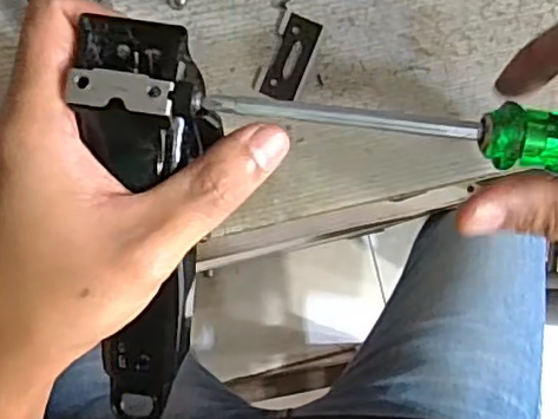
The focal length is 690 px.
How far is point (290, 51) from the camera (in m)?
0.312
